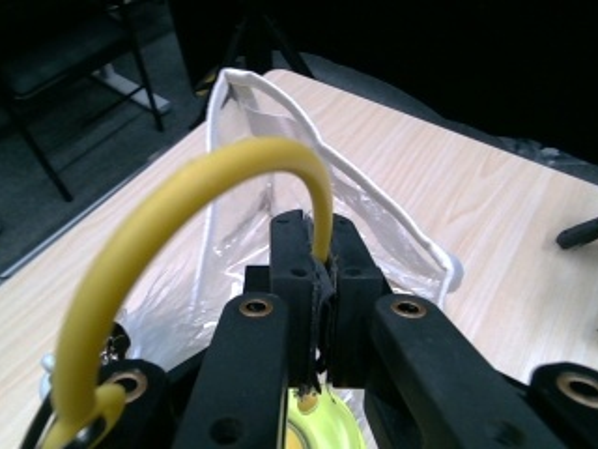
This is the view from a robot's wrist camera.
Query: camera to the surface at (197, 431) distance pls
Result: roughly 4.8 centimetres
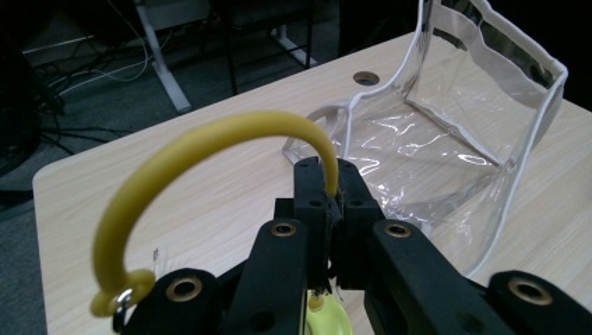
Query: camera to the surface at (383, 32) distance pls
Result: roughly 157.2 centimetres
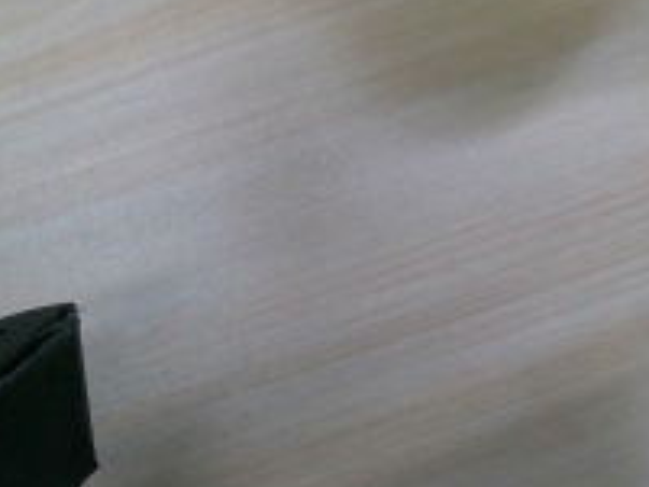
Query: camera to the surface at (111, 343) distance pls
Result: roughly 12.1 centimetres
